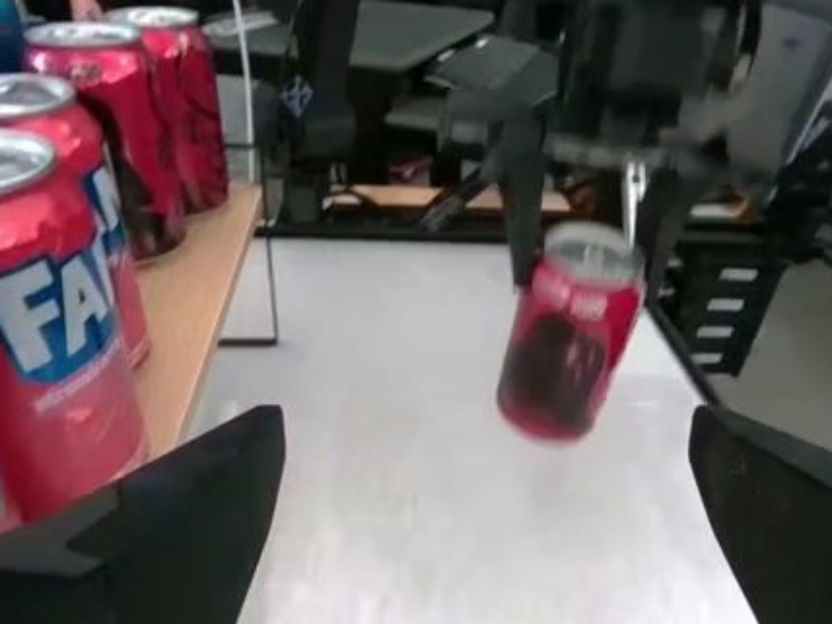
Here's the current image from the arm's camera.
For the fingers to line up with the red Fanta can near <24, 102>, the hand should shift 5.7 inches to the left.
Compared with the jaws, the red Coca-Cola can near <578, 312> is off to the right.
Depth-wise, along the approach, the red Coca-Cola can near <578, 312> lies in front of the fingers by 8.0 inches.
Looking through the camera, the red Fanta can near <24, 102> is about 8.3 inches away.
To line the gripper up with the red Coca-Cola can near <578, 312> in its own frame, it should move 2.6 inches to the right and 1.9 inches down.
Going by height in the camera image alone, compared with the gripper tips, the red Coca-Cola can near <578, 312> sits higher.
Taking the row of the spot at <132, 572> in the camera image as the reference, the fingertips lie above it.
